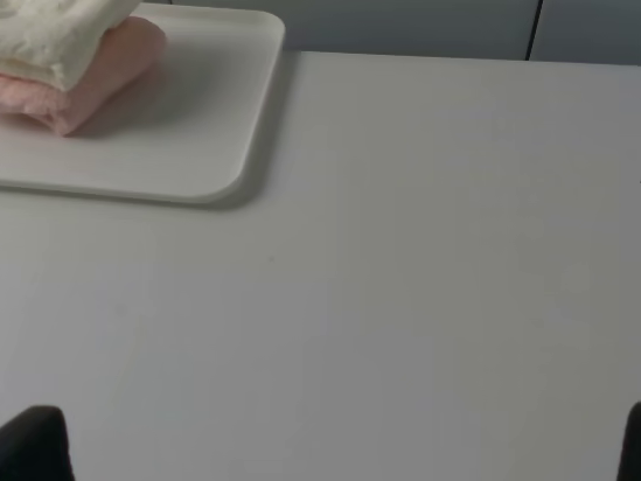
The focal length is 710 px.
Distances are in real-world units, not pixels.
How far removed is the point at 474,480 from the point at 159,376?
185 millimetres

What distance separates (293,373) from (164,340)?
0.082 m

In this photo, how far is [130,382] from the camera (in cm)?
41.2

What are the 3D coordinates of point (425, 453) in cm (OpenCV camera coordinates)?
(5.7, 11.5, 38.4)

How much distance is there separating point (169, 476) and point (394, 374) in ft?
0.448

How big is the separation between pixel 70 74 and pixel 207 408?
0.264m

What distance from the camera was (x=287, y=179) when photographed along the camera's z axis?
1.715ft

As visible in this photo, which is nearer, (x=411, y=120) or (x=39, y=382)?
(x=39, y=382)

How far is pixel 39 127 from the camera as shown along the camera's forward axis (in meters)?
0.558

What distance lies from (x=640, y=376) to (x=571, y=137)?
210mm

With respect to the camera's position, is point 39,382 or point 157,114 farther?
point 157,114

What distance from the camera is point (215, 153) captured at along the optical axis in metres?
0.542

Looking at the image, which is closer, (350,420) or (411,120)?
(350,420)

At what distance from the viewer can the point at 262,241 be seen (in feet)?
1.584

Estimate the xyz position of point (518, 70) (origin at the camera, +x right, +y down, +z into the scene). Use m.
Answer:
(0.168, -0.144, 0.608)

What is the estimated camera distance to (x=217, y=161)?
1.759ft

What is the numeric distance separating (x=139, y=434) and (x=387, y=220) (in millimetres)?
216

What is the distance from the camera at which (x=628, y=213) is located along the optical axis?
0.503m

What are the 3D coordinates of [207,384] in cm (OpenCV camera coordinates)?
(-6.5, 8.3, 41.1)

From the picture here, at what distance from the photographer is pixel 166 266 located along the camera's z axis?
0.468m

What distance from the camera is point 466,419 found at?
1.304 feet
